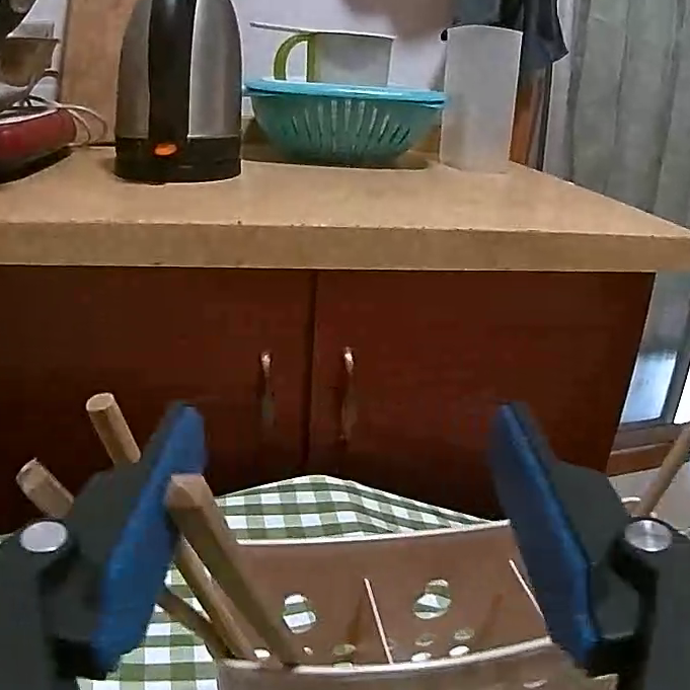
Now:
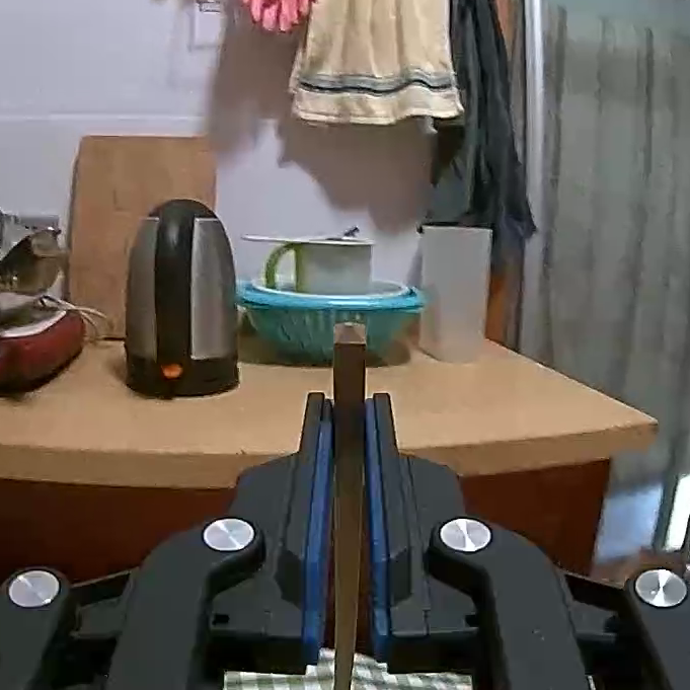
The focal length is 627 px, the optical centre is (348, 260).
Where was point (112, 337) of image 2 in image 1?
[106, 142]
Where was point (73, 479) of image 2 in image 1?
[41, 261]
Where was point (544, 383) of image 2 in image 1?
[577, 196]
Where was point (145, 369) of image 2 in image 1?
[135, 151]
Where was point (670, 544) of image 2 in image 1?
[679, 417]
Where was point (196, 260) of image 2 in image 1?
[197, 29]
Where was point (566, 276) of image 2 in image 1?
[592, 117]
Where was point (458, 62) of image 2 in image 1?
out of view
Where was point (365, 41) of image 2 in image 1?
out of view
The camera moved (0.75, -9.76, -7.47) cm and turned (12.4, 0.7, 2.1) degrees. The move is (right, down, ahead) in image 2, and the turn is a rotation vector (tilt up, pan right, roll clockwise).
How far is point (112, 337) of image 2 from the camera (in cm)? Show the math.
In image 1: (106, 142)
Lens distortion: too large to triangulate
Depth by eye ≈ 98.9 cm
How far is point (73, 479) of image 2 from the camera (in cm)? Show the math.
In image 1: (41, 261)
Lens distortion: too large to triangulate
Depth by eye ≈ 52.4 cm
